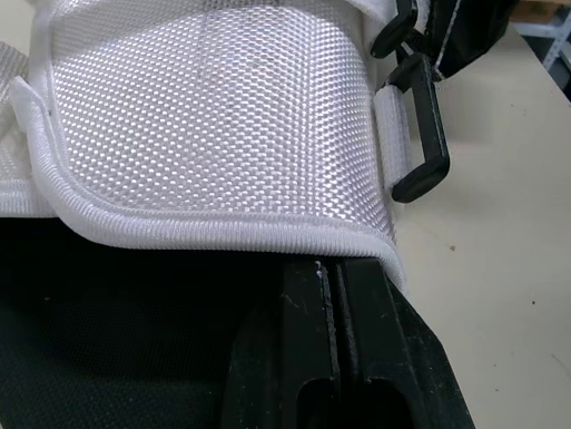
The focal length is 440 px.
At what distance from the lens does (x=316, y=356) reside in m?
0.060

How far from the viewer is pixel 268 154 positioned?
3.37 inches

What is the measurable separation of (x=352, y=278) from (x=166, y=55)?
70 mm

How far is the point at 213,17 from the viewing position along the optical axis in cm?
10.7

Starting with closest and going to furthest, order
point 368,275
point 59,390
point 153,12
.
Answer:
point 368,275 < point 59,390 < point 153,12

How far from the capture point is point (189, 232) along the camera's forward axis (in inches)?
3.09

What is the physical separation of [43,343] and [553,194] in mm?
185

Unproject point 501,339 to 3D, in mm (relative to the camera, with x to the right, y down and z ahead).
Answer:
(66, 38, 135)

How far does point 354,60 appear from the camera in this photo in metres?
0.112

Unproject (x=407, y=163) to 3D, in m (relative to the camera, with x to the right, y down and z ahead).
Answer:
(0.029, -0.012, 0.107)

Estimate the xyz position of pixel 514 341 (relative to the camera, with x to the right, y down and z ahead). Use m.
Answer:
(0.070, 0.039, 0.135)

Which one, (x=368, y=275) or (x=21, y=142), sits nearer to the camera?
(x=368, y=275)

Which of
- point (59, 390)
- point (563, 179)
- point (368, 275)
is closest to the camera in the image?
point (368, 275)

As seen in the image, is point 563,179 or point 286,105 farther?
point 563,179

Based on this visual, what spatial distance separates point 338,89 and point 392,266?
4.4 cm

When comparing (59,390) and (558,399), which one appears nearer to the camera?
(59,390)

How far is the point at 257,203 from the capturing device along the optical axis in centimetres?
8.0

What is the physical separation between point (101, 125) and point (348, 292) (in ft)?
0.215

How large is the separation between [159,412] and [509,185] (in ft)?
0.513

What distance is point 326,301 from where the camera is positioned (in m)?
0.068

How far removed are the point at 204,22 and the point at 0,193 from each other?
6.3cm

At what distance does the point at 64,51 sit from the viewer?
114mm

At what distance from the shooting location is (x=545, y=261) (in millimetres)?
156
